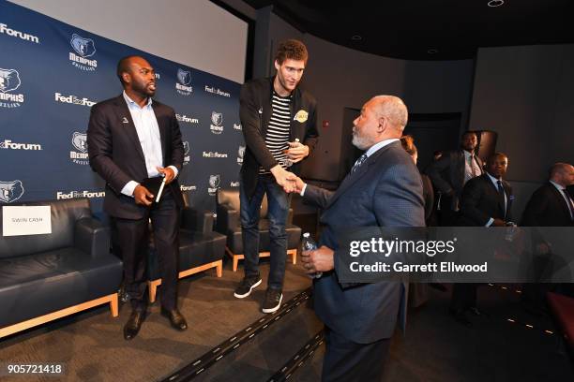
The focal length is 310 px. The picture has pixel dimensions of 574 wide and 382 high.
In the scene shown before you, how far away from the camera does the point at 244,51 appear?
16.3 ft

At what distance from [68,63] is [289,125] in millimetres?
2275

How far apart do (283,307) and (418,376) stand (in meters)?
1.09

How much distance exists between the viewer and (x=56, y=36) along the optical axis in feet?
9.11

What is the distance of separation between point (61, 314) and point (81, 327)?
0.18 meters

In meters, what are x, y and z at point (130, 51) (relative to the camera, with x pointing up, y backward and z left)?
(1.54, -3.38, 1.72)

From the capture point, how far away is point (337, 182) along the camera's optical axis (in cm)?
793

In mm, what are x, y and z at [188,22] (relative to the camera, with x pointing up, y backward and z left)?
(2190, -3982, 1280)

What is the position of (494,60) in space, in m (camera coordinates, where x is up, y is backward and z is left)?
(2.73, -6.43, -4.34)

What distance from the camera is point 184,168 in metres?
4.19

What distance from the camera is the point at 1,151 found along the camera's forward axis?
2529 millimetres

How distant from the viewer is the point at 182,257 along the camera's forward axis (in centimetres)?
281

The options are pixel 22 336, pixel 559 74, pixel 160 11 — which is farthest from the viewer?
pixel 559 74

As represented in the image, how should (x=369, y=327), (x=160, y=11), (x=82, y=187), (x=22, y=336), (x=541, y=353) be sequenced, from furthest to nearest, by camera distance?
(x=160, y=11)
(x=82, y=187)
(x=541, y=353)
(x=22, y=336)
(x=369, y=327)

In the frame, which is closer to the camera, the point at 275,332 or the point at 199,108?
the point at 275,332

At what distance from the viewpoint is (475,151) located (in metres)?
5.40

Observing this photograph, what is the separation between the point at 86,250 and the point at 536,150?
24.8ft

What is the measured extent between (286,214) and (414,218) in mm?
1340

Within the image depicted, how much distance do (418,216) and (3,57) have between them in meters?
3.27

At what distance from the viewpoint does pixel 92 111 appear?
194cm

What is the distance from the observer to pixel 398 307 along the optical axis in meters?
1.30

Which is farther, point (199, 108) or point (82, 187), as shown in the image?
point (199, 108)

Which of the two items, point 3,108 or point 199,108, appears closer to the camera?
point 3,108
